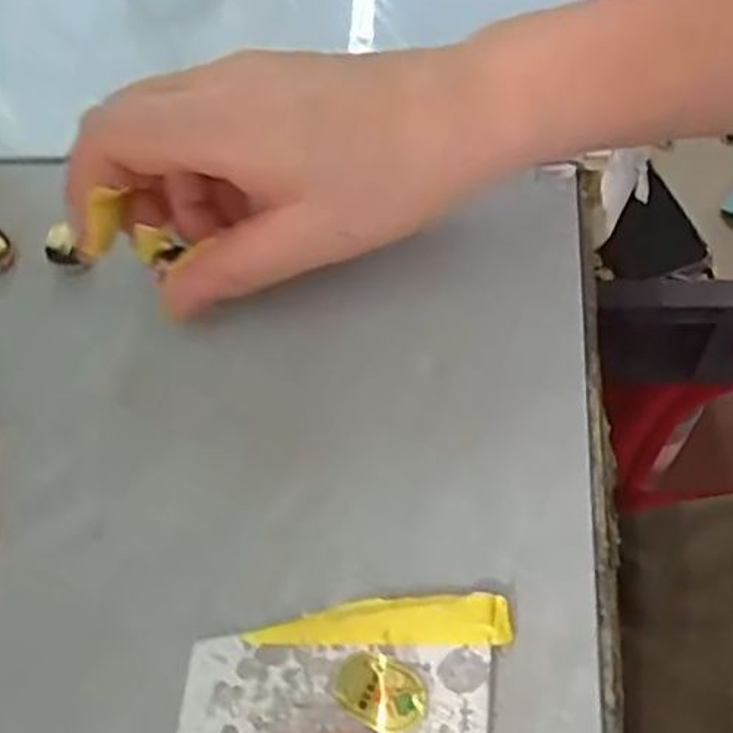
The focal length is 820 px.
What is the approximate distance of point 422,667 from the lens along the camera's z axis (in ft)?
0.77

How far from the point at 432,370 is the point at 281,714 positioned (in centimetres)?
12.2

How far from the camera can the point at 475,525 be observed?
0.854 feet

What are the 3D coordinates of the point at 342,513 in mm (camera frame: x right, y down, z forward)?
(-7, 48, 265)

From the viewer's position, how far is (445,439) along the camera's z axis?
275 mm

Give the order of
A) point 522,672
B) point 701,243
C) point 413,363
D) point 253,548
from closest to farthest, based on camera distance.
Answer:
point 522,672, point 253,548, point 413,363, point 701,243

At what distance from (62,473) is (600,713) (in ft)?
0.61

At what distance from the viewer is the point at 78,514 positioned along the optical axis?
0.27 metres

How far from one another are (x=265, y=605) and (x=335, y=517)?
0.04 meters

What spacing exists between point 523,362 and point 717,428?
920 mm

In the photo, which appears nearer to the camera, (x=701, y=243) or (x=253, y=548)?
(x=253, y=548)

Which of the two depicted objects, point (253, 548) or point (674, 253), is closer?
point (253, 548)

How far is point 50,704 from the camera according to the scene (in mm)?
245

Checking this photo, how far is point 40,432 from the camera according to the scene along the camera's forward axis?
28.7 cm

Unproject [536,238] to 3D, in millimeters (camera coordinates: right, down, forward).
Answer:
(63, -46, 303)

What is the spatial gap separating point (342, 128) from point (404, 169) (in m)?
0.02

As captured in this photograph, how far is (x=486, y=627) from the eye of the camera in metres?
0.24

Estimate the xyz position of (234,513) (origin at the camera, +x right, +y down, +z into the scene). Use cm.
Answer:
(-4.3, 4.8, 26.7)

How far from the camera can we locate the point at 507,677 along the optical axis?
232mm

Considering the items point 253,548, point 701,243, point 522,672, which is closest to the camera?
point 522,672

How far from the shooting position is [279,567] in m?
0.26

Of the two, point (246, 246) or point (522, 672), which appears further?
point (246, 246)

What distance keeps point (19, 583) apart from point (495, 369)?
0.17 m
